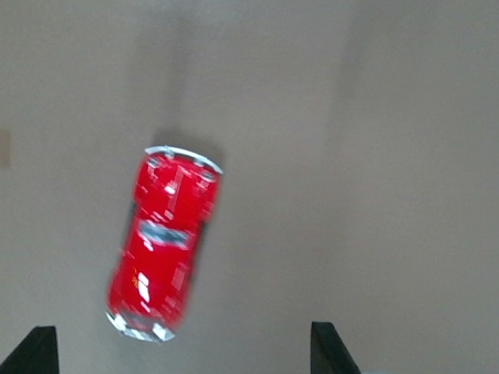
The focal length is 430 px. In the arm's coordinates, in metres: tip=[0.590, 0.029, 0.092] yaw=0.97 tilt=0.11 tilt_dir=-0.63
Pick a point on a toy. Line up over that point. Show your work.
Toy: pixel (164, 245)
Going straight down, the gripper lands at: (195, 254)
Offset right in the image ~ -0.016 m
Offset up in the image ~ 0.010 m
Image right, in the arm's axes = (cos(yaw), sin(yaw)) = (cos(0.97), sin(0.97)) = (0.565, 0.825)
Image up, in the arm's axes = (-sin(yaw), cos(yaw)) = (-0.825, 0.565)
Move = offset right * image right + offset up * image up = -0.016 * (0.565, 0.825) + 0.010 * (-0.825, 0.565) = (-0.017, -0.008) m
New position = tip + move = (0.590, 0.029) + (-0.017, -0.008) = (0.573, 0.021) m
Distance to move = sqrt((-0.017)**2 + (-0.008)**2) = 0.019 m
Lined up before the move (within 0.02 m)? 0.019 < 0.02, so yes
